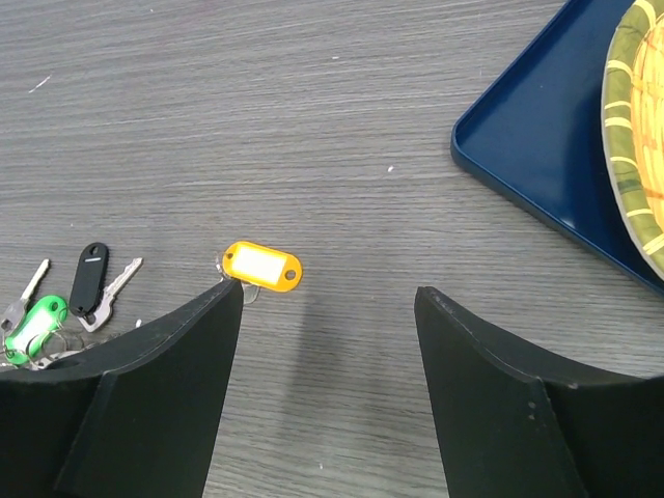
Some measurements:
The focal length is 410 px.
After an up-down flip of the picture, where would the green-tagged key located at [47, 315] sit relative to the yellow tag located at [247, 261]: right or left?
left
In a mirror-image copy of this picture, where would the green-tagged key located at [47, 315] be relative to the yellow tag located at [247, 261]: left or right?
right
